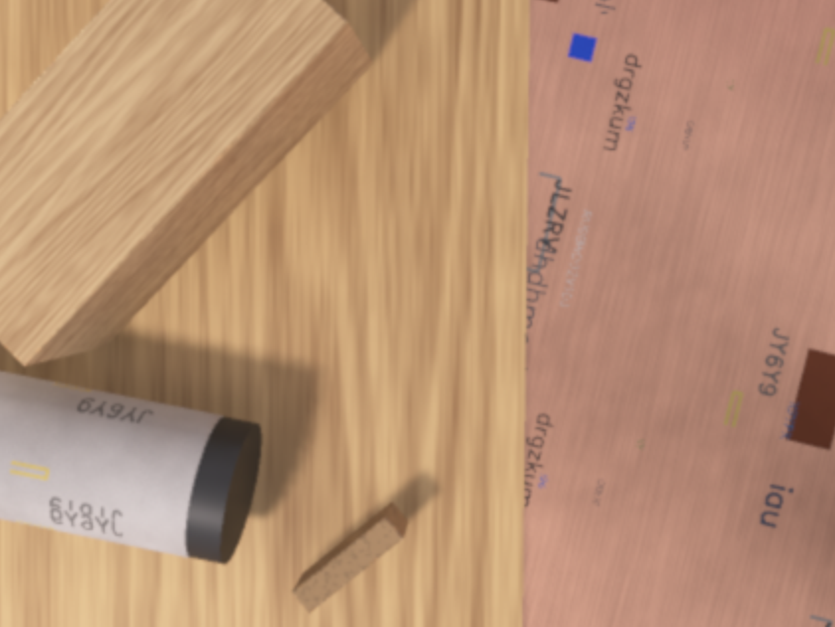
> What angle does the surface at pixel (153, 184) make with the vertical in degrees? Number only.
90
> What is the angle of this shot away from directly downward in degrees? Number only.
5
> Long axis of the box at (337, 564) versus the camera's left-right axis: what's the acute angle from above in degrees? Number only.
39
